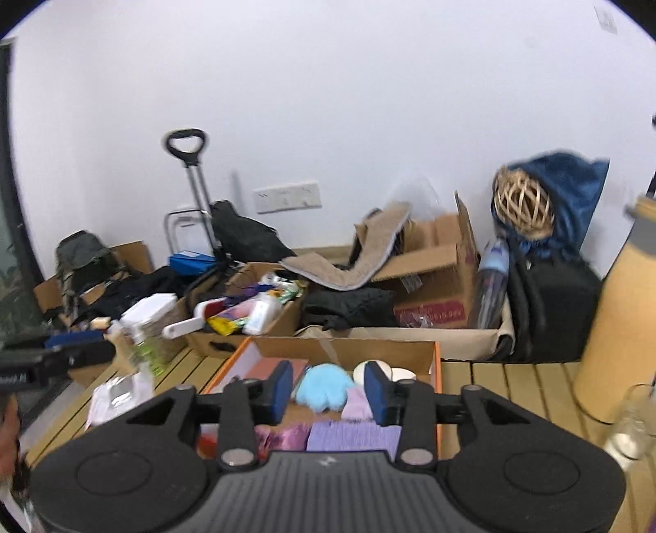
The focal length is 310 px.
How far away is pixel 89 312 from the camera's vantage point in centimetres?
84.8

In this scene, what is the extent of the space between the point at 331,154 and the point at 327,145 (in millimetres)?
32

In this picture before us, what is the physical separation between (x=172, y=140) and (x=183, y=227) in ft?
1.83

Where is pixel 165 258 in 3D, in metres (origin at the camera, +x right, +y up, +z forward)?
(-0.808, 0.190, 1.341)

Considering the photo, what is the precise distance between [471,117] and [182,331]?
95.1cm

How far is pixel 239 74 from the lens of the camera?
83.4cm

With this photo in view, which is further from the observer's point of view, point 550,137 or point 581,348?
point 550,137

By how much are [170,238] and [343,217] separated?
82.6 centimetres

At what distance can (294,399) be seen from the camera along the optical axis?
0.45 metres

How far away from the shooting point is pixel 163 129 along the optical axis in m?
1.01

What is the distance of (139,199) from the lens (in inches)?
47.71

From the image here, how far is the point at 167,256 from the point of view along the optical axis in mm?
1334

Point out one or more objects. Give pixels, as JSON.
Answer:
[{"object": "orange-rimmed box", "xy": [438, 393]}]

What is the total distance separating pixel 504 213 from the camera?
2.345 ft

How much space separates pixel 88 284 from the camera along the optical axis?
120.4 centimetres

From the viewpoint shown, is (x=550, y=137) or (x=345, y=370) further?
(x=550, y=137)

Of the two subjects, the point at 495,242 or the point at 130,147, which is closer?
the point at 495,242

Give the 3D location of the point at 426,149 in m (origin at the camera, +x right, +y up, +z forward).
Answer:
(0.293, 0.446, 0.820)
